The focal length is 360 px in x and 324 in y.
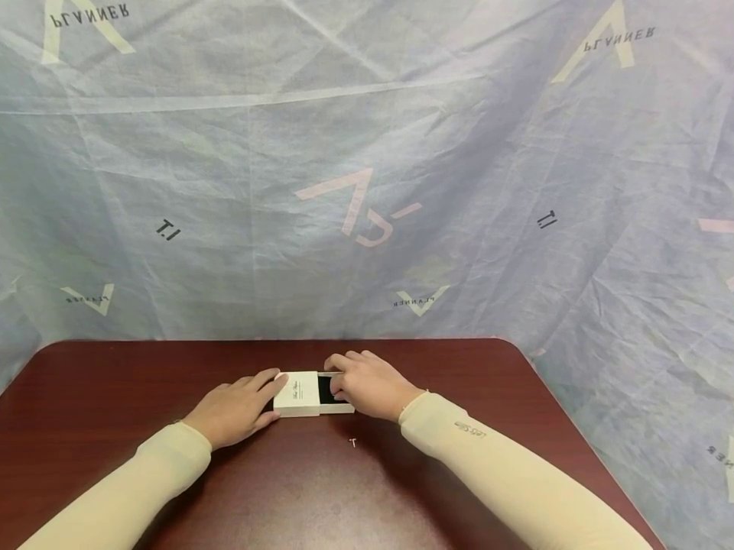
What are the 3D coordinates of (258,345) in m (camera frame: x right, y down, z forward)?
(-0.229, 0.167, 0.749)

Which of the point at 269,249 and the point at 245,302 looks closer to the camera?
the point at 269,249

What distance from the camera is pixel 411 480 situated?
603 millimetres

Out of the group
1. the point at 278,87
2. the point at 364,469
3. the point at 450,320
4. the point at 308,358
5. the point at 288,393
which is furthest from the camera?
the point at 450,320

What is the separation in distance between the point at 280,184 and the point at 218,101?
0.433ft

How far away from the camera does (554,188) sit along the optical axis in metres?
0.624

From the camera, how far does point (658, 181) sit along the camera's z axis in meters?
0.572

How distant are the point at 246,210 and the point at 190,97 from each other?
167mm

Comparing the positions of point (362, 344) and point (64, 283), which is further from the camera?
point (362, 344)

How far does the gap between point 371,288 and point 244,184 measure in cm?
32.5

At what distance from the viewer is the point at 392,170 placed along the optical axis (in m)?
0.505

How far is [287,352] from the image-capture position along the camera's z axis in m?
0.749

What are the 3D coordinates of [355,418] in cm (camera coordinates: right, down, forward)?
(-2.1, 27.1, 61.6)

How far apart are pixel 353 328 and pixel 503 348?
0.353 meters

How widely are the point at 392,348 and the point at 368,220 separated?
0.373 metres

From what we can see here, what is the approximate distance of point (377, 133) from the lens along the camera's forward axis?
481mm

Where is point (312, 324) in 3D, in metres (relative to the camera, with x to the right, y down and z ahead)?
(-0.114, 0.114, 0.739)

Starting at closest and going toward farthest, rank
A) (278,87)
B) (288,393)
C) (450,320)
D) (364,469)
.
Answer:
1. (278,87)
2. (364,469)
3. (288,393)
4. (450,320)

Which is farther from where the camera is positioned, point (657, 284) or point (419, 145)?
point (657, 284)

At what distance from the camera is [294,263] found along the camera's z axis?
22.90 inches

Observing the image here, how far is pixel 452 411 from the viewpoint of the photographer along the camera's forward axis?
0.480 m

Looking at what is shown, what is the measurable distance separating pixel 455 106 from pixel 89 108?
440mm

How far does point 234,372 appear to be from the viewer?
677 millimetres
